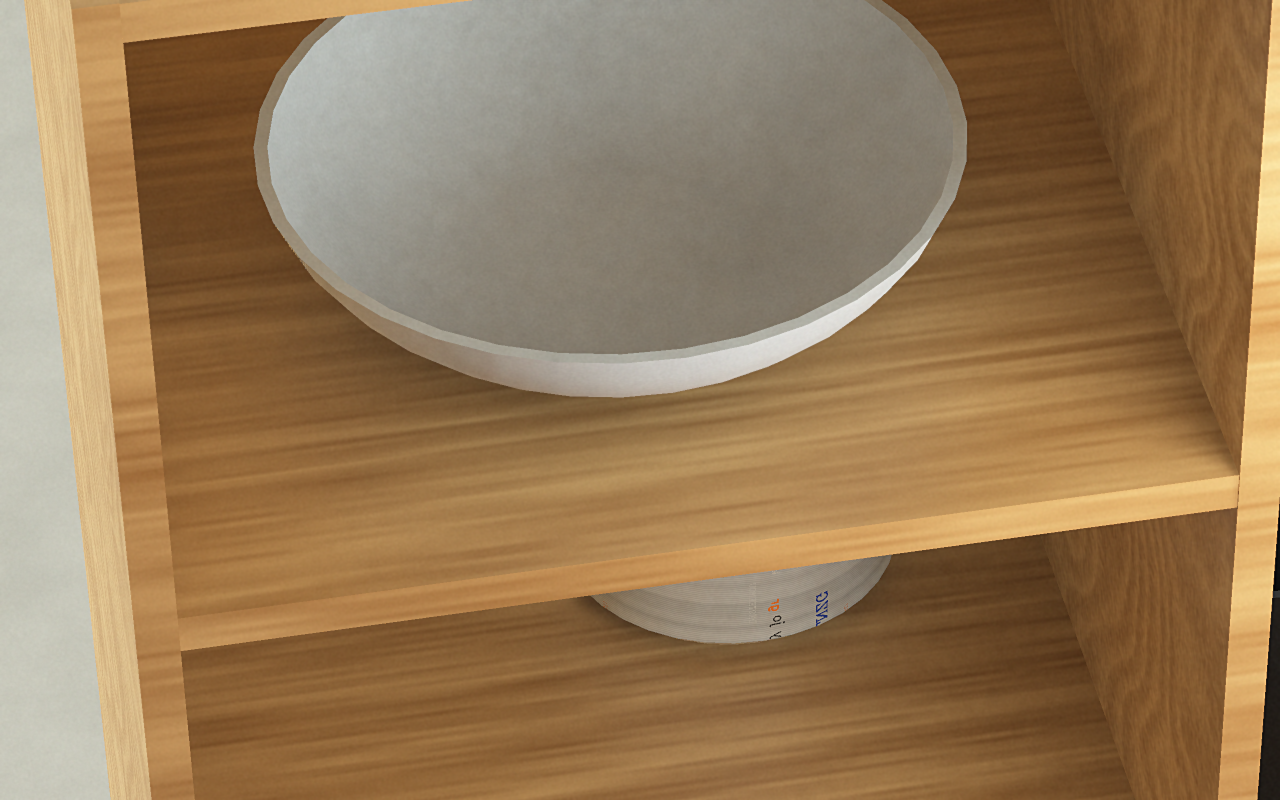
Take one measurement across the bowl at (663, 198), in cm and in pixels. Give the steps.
Actual size ~ 14.8 cm
Endpoints: (263, 198), (954, 198)
Size in the image = 954 - 263 = 691 px
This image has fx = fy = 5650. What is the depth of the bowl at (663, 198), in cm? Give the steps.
Distance = focal length * actual size / size in the image = 5650 * 14.8 / 691 = 121.0 cm
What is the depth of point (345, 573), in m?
1.17
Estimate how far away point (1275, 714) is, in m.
1.75
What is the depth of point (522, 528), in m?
1.18
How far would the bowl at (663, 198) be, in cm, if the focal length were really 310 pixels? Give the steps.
Distance = focal length * actual size / size in the image = 310 * 14.8 / 691 = 6.6 cm
